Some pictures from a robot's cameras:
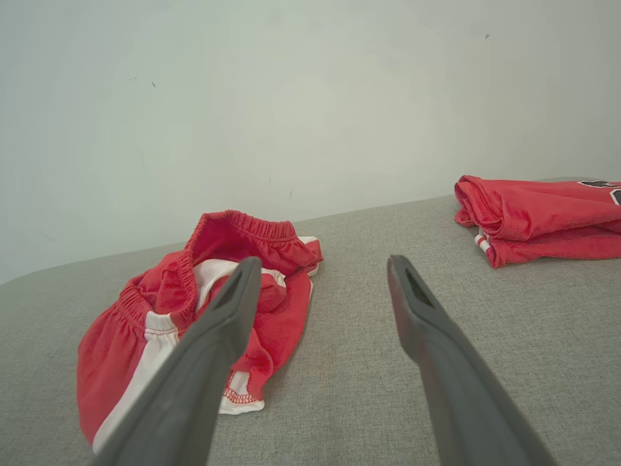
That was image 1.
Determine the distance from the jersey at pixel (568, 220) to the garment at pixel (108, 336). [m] 0.374 meters or so.
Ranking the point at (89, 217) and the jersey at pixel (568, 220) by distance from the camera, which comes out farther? The point at (89, 217) is more distant.
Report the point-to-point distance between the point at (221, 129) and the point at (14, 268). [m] ~0.672 meters
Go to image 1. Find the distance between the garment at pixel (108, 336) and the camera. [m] 0.230 meters, roughly.
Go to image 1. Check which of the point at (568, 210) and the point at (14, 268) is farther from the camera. The point at (14, 268) lies farther out.
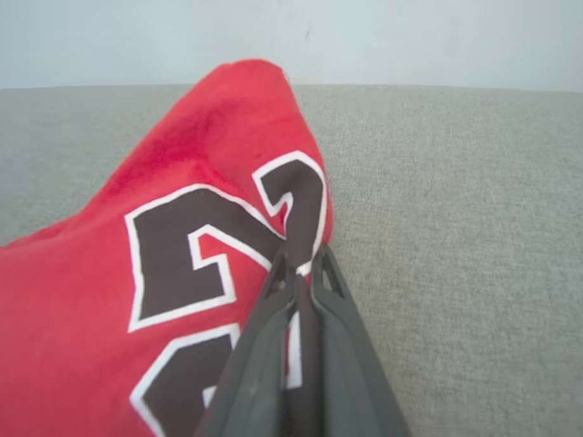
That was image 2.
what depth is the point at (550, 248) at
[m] Around 0.140 meters.
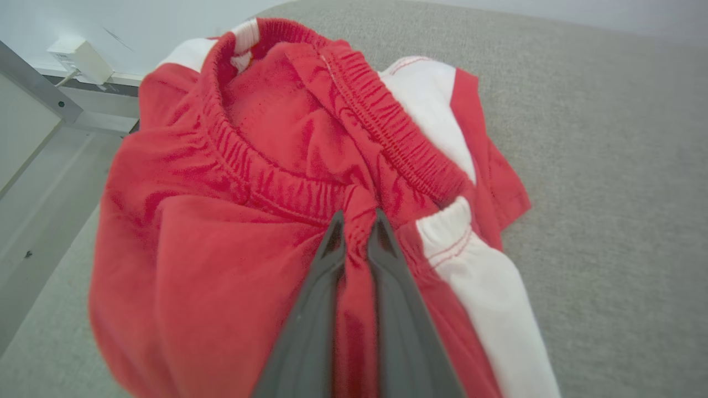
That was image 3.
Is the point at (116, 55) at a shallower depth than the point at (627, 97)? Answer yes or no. No
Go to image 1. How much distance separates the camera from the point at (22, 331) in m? That's 0.371 meters.
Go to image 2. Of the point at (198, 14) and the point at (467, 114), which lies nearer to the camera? The point at (467, 114).
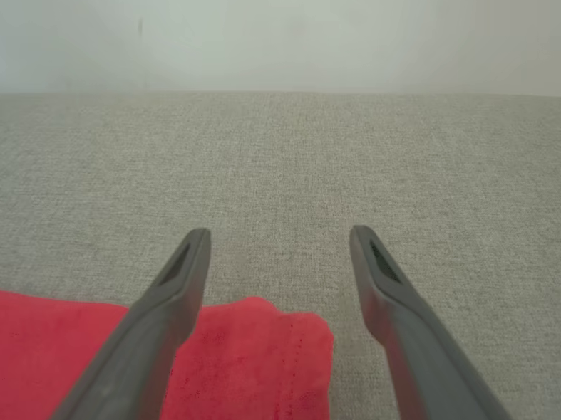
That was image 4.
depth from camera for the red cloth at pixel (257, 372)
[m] Estimated at 0.125 meters.
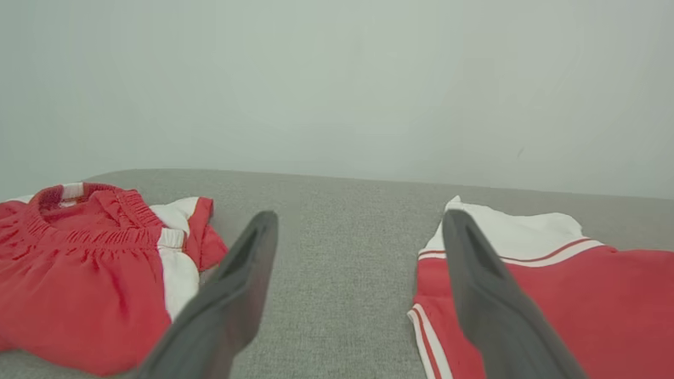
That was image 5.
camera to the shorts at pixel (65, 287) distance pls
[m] 0.246 meters or so.
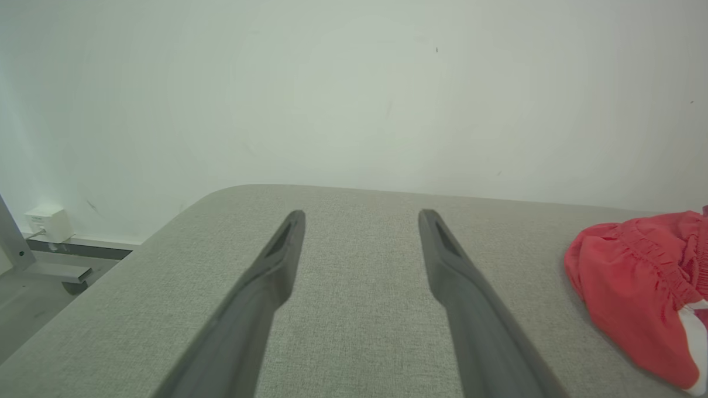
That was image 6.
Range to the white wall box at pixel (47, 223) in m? About 0.780 meters from the camera.
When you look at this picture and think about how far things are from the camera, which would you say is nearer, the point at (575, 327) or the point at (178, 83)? The point at (575, 327) is closest.
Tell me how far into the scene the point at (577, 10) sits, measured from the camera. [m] It's 0.527 meters away.
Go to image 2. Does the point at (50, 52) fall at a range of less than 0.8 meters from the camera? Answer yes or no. Yes
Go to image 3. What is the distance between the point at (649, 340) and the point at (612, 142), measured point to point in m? Somewhere around 0.098 meters.
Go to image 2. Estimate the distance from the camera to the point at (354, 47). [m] Looks like 0.420 meters.
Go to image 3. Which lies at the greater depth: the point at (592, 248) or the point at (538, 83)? The point at (538, 83) is the farther one.
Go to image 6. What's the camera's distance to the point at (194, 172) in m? Somewhere near 0.715 meters.
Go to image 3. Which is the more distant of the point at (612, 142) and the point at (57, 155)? The point at (57, 155) lies farther out.
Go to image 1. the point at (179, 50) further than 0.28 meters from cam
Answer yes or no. Yes
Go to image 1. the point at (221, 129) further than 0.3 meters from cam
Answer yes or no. Yes
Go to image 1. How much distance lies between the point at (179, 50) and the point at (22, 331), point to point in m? Somewhere around 0.483 meters.
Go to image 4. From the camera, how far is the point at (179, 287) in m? Looks like 0.084 meters.
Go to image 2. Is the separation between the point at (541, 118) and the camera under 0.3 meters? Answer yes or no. Yes
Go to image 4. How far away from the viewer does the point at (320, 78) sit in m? Roughly 0.432 meters from the viewpoint.
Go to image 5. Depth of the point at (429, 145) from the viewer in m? Depth: 0.641 meters.
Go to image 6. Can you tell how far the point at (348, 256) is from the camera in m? 0.326 meters or so.
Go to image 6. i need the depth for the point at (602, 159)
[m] Around 0.624 meters.
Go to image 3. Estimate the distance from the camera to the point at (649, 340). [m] Around 0.096 meters.
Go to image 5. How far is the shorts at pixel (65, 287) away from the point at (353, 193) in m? Looks like 0.275 meters.
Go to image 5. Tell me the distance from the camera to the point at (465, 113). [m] Approximately 0.621 meters.
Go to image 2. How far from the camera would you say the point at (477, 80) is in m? Estimated at 0.401 meters.
